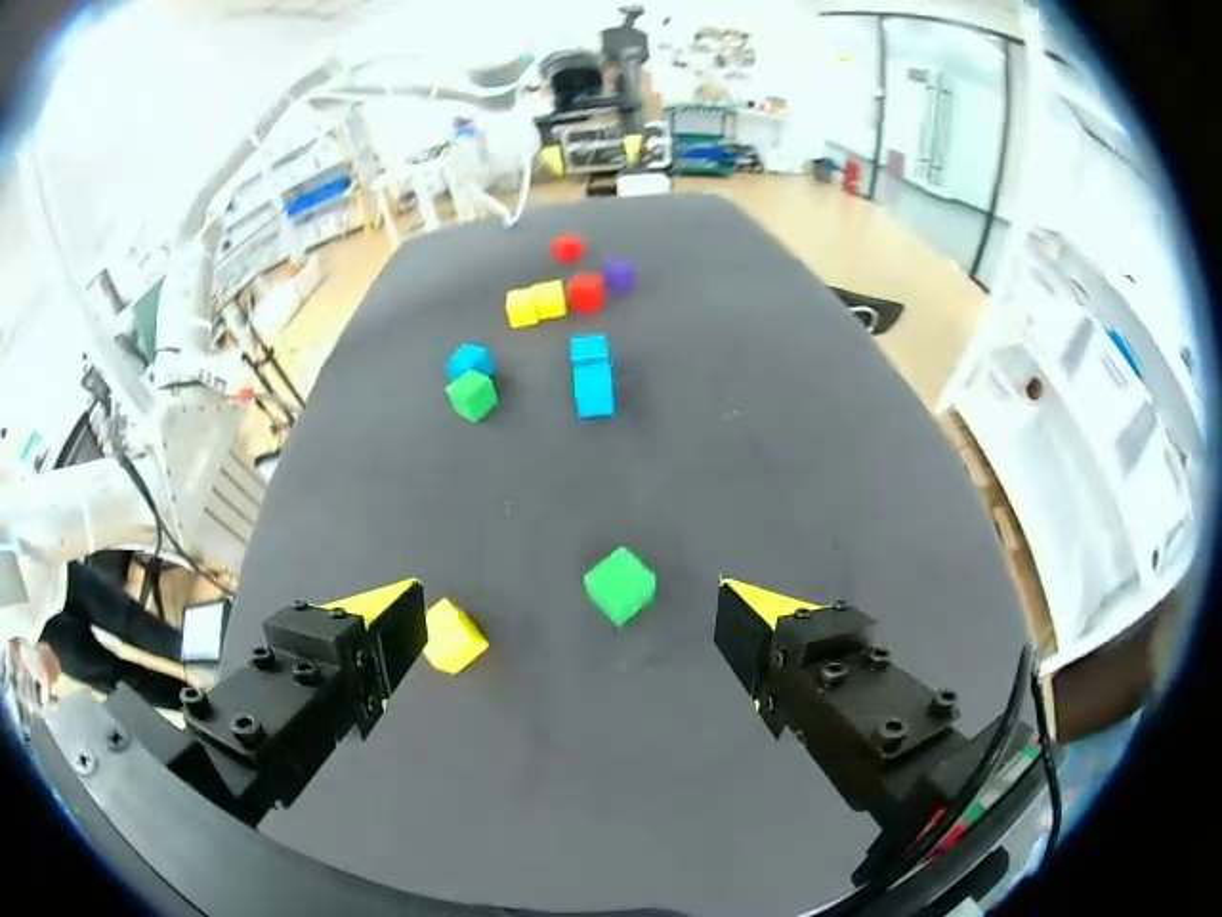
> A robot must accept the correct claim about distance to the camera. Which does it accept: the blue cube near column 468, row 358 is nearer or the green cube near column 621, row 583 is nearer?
the green cube is nearer
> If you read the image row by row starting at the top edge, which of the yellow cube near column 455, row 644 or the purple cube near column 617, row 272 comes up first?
the purple cube
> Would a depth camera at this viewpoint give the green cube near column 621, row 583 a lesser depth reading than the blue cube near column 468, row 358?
yes
